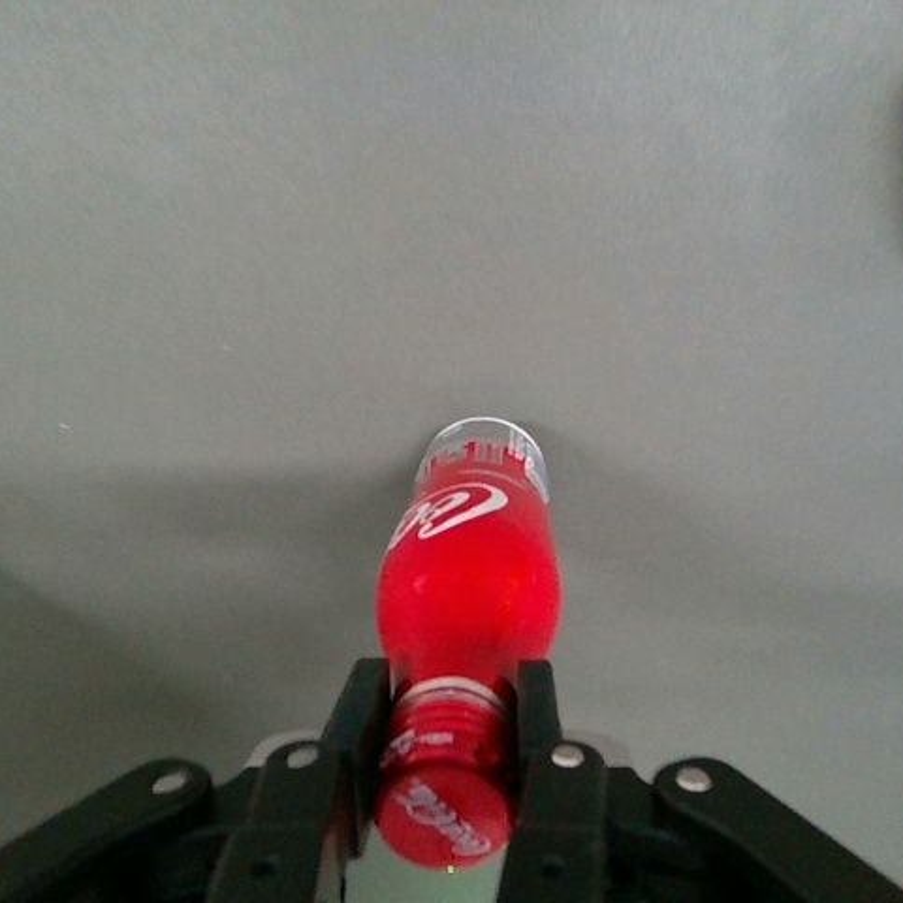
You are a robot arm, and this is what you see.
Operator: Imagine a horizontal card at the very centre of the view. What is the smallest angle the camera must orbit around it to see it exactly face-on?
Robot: 16°
